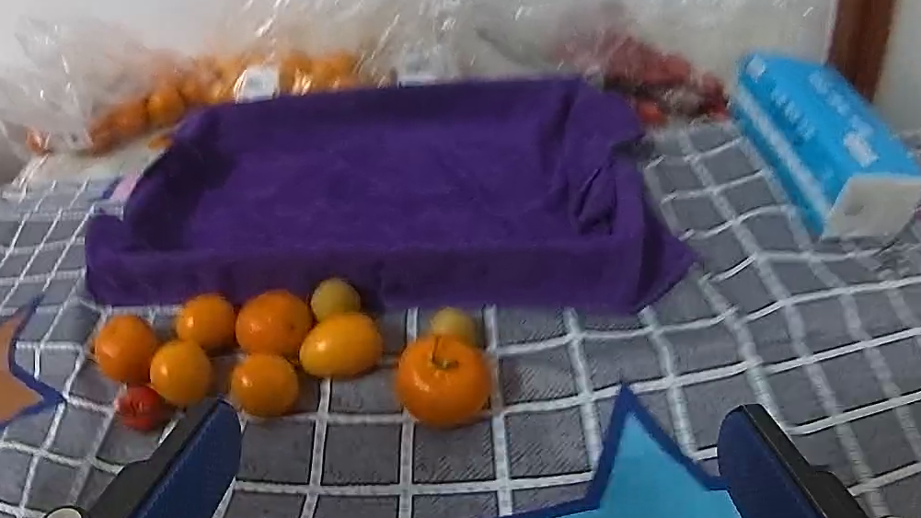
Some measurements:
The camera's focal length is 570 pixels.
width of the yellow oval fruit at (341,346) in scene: 4.2 centimeters
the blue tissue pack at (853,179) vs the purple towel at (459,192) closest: The blue tissue pack
